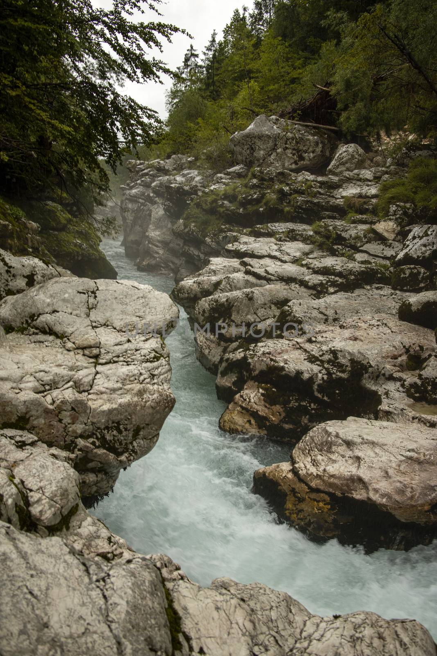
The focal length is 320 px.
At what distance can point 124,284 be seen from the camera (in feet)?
24.8

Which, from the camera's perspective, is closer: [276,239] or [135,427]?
[135,427]

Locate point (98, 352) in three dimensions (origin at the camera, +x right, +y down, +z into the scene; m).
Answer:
(-2.19, 0.45, 5.90)

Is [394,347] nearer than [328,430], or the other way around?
[328,430]

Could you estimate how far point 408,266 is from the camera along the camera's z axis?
1074 cm

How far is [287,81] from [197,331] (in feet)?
69.3

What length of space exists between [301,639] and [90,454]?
11.4 feet

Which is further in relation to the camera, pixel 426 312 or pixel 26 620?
pixel 426 312

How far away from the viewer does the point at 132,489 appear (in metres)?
6.93

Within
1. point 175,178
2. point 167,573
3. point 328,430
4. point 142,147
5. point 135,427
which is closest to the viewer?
point 167,573

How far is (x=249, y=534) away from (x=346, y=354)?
493 cm

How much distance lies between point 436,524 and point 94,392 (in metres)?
6.52

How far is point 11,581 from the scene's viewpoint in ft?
8.02

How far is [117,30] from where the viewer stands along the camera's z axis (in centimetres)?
585

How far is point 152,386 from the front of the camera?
560 cm

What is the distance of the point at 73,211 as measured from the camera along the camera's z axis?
612 inches

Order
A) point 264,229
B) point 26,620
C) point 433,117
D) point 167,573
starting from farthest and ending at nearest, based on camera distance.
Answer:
point 264,229 > point 433,117 > point 167,573 > point 26,620

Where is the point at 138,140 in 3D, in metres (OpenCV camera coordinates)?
(-1.80, -4.21, 7.22)

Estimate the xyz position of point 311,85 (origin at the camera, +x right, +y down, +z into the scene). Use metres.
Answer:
(5.67, -14.73, 19.59)

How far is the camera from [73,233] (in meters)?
14.6

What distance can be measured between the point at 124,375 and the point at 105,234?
36.9 ft

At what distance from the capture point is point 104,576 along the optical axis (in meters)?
2.87

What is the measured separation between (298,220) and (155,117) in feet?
35.1
